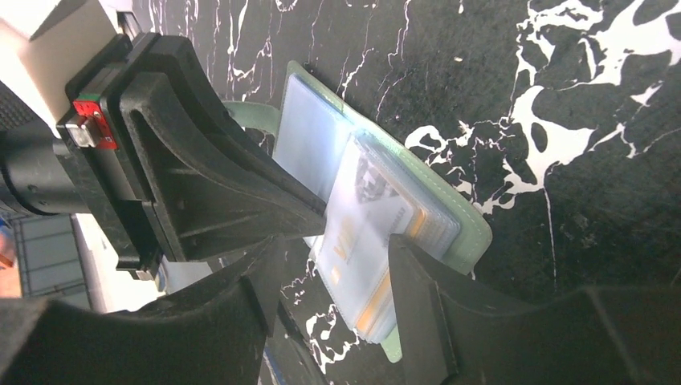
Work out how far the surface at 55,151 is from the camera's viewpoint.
around 120 millimetres
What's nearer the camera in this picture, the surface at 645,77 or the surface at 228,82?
the surface at 645,77
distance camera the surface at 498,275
around 139 millimetres
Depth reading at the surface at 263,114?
around 246 millimetres
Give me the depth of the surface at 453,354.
around 67 millimetres
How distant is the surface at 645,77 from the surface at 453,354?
around 91 millimetres
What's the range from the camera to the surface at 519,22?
around 115 millimetres
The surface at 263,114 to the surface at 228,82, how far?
around 87 millimetres
